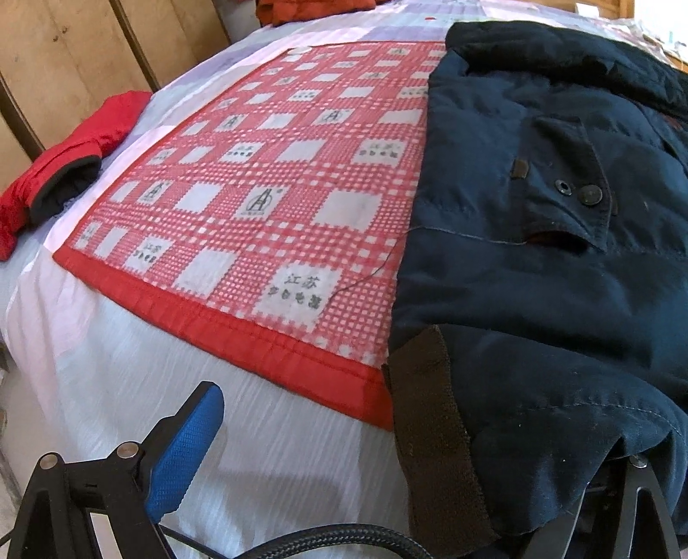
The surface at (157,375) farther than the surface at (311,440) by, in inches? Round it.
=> 1 inch
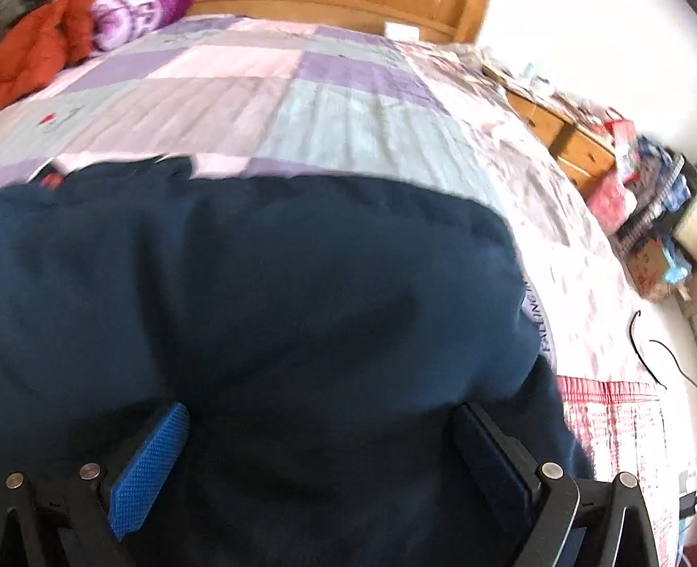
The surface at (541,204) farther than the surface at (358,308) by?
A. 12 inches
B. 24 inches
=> A
